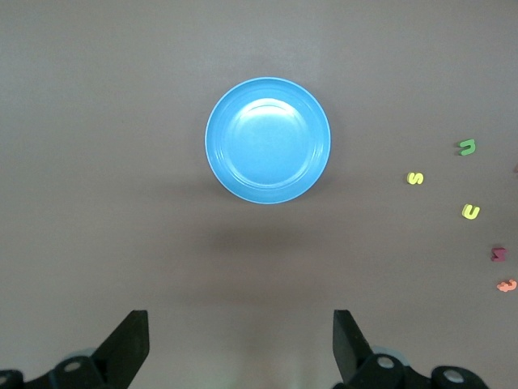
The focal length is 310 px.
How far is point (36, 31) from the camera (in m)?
0.477
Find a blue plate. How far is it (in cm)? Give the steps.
Position in the image: (269, 134)
Edges: (223, 96), (312, 185)
Apparent size = √((312 − 223)² + (185 − 96)²) = 126 px
Physical size ≈ 19.8 cm
Depth = focal length × physical size / apparent size = 310 × 19.8 / 126 = 48.7 cm
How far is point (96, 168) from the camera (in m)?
0.528
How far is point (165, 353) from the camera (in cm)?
61.8
